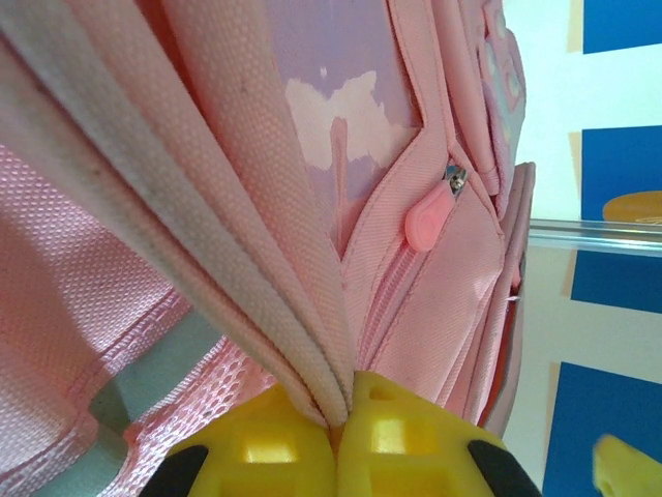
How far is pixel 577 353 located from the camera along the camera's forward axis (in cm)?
67.7

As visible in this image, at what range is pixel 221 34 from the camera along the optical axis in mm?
62

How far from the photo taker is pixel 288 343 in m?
0.069

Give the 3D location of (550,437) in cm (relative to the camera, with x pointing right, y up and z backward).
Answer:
(35.2, -30.4, -64.6)

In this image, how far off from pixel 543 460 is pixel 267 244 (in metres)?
0.748

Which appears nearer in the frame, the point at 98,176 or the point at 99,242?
the point at 98,176

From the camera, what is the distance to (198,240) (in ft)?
0.200

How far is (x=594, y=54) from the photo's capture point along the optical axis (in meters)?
0.431

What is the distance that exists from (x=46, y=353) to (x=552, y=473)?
2.484 ft

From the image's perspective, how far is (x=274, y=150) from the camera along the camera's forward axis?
7.0cm

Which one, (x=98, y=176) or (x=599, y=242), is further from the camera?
(x=599, y=242)

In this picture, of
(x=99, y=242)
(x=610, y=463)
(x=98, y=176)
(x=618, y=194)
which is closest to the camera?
(x=98, y=176)

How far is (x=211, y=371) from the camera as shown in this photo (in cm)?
9.5

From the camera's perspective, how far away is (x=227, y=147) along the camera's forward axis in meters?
0.067

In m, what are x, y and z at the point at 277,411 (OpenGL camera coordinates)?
(-0.010, -0.030, -0.074)

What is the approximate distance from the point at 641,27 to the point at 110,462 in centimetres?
53.1

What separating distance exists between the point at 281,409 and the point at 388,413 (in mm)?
20

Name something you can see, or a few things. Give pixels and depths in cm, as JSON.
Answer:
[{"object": "student bag", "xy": [414, 155], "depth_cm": 14.8}]
